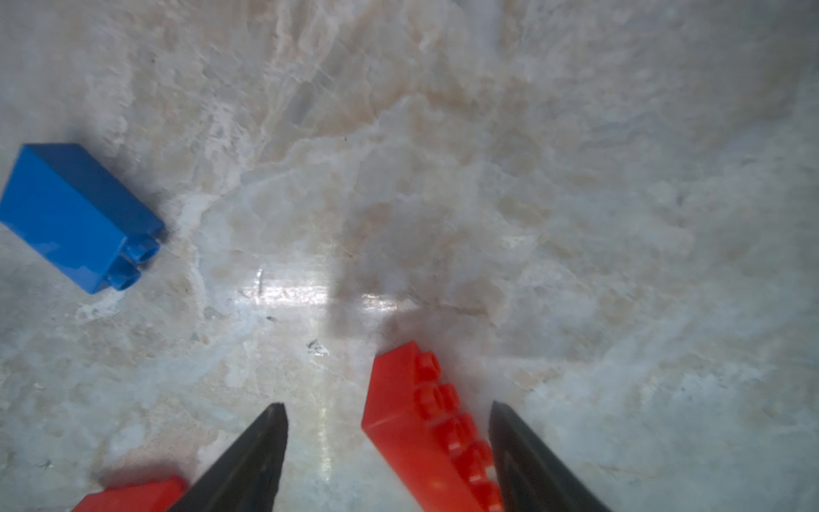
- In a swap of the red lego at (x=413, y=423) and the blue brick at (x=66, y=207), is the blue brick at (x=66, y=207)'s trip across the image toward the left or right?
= right
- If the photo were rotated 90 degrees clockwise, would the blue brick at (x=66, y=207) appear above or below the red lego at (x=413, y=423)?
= above
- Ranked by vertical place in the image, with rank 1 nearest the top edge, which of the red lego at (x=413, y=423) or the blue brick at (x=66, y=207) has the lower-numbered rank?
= the blue brick
